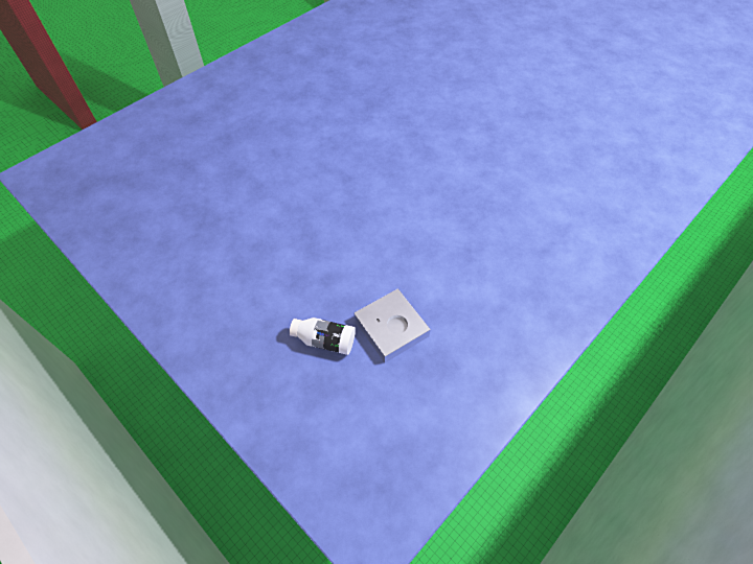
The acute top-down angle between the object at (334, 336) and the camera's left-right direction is 15 degrees.
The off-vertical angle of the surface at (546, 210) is 90 degrees.
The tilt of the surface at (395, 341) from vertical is 89 degrees.
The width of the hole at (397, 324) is 0.04 m.
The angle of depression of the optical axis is 57 degrees.
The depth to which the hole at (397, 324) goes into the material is 0.01 m.
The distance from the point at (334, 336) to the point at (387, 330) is 0.09 m.
